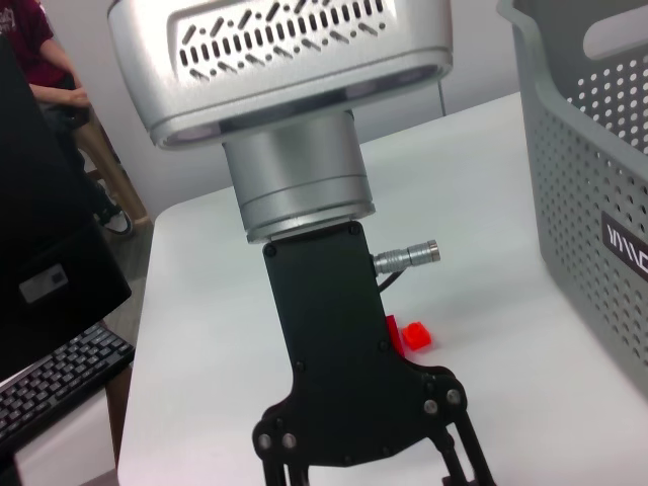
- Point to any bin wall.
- column 587, row 203
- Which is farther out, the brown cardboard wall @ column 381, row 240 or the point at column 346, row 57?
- I can't spot any brown cardboard wall.
